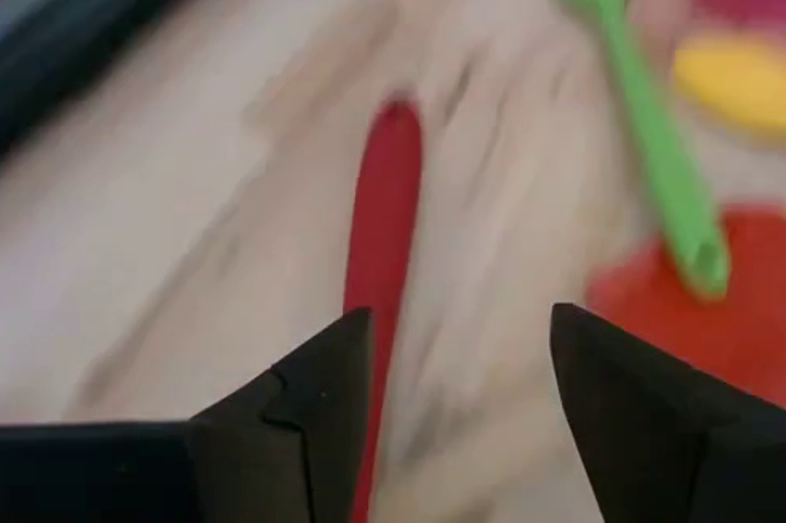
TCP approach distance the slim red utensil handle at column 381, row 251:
0.073 metres
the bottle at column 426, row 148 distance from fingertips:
not in the image
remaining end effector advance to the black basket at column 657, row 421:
no black basket in view
